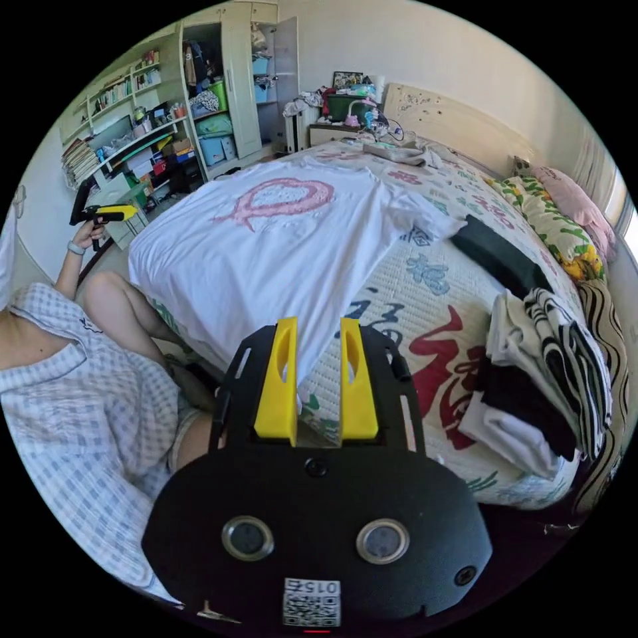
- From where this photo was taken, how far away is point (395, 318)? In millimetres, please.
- about 226 millimetres
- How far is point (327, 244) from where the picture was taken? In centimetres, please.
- about 28.1 centimetres
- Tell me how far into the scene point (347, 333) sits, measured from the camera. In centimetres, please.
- about 10.2 centimetres
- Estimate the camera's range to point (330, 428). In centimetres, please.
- about 21.1 centimetres
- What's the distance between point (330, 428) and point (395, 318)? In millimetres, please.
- about 160 millimetres
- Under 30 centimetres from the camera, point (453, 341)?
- yes
